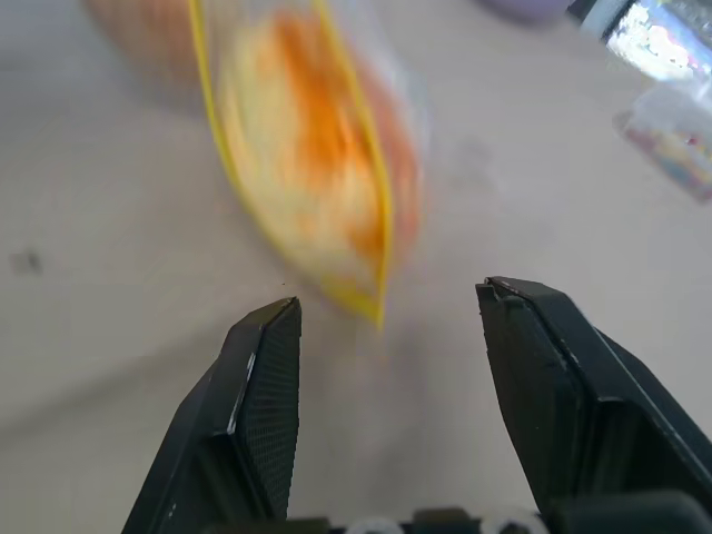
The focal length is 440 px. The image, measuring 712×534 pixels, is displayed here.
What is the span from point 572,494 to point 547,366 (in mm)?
18

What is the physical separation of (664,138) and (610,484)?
0.348m

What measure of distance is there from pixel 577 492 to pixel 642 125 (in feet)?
1.177

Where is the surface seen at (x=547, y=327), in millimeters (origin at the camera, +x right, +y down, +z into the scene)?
(32, 10, 71)

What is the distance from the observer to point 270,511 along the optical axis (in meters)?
0.069

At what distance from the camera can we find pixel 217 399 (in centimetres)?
6.6

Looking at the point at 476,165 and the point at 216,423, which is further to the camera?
the point at 476,165

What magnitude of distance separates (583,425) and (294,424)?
0.165 feet

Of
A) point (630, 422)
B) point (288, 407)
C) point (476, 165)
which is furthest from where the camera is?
point (476, 165)

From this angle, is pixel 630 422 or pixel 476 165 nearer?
pixel 630 422

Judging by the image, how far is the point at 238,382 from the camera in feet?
0.223

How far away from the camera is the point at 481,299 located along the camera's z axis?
0.100 metres

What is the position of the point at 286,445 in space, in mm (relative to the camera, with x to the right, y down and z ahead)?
(-12, 32, 79)

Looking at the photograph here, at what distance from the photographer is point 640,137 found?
1.096ft

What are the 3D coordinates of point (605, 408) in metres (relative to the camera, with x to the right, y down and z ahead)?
(0.035, 0.019, 0.060)

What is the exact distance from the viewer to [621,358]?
0.212 ft

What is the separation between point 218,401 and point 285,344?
0.074 feet

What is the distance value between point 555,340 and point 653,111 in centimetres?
36.9

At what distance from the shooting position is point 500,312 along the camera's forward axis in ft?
0.276

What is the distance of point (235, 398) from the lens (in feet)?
0.215

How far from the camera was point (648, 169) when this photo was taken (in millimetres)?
317

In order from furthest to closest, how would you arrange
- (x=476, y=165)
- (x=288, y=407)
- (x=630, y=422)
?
(x=476, y=165)
(x=288, y=407)
(x=630, y=422)
